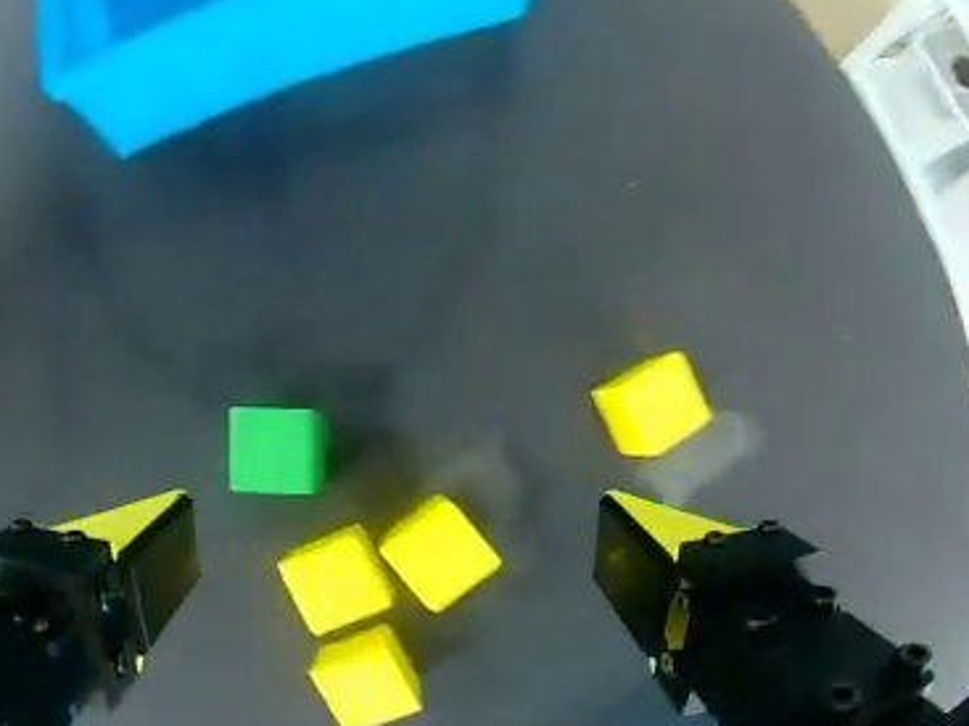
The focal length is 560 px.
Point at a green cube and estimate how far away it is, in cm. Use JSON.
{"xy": [275, 450], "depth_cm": 17.9}
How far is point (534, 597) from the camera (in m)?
0.20
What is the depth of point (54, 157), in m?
0.24
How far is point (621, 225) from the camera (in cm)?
23.1
